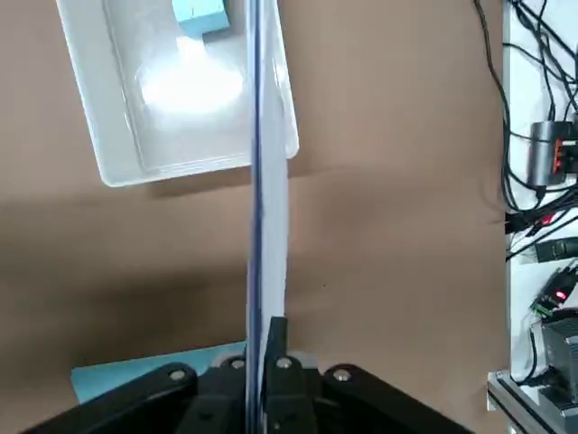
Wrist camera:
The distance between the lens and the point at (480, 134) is 52.7 cm.
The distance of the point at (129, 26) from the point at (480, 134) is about 52.9 cm.
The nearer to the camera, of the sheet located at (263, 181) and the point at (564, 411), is the sheet located at (263, 181).
